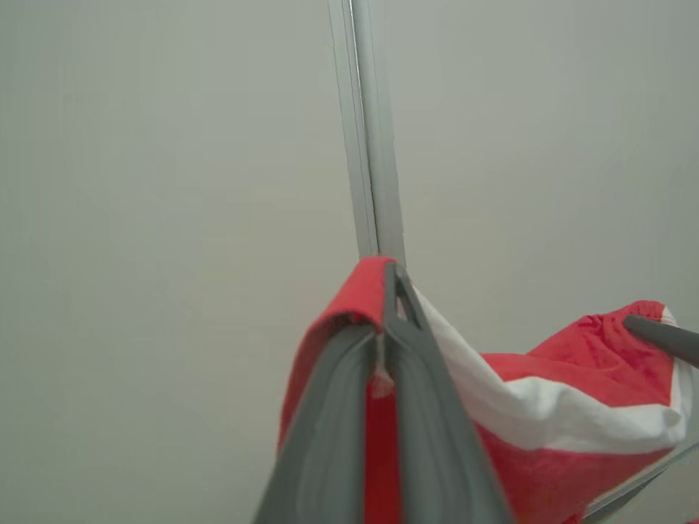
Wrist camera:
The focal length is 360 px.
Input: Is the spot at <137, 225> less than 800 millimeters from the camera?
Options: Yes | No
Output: Yes
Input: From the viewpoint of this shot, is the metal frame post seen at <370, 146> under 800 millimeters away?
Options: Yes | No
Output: Yes
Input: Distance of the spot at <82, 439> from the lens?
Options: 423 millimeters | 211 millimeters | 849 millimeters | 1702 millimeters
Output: 423 millimeters
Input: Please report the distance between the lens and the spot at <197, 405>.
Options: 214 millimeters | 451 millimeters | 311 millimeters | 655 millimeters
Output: 451 millimeters
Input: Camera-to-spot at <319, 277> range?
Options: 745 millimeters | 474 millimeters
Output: 474 millimeters
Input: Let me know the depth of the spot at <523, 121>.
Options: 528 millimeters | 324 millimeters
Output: 528 millimeters
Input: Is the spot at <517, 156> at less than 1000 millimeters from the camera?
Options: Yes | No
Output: Yes
